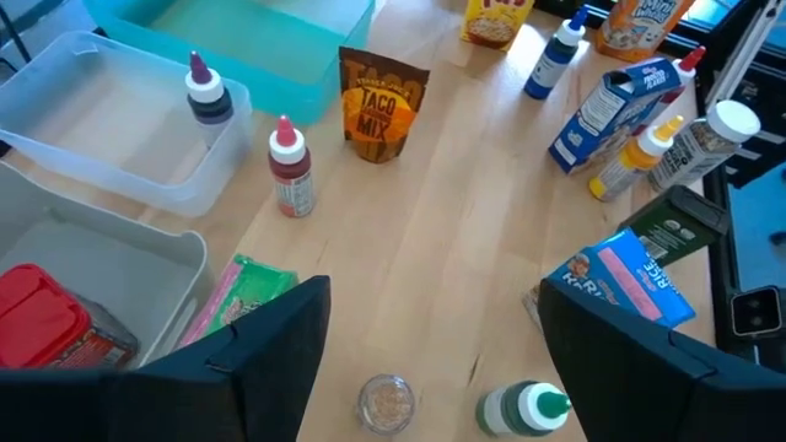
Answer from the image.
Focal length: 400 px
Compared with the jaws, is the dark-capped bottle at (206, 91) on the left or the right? left
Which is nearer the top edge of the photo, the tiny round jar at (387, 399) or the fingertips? the fingertips
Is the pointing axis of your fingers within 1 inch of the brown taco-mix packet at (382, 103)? no
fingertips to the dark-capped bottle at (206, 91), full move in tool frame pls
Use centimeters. left by 16.8 centimeters, up by 4.8 centimeters, forward by 24.9 centimeters
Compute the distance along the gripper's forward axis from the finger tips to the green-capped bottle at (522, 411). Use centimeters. about 10.1 centimeters
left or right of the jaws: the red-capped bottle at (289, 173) left
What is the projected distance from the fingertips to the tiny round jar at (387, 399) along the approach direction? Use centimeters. about 11.7 centimeters
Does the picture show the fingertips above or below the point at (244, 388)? above
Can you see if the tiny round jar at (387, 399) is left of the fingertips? yes
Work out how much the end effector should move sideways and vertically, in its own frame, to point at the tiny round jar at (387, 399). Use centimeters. left by 1.7 centimeters, down by 14.9 centimeters
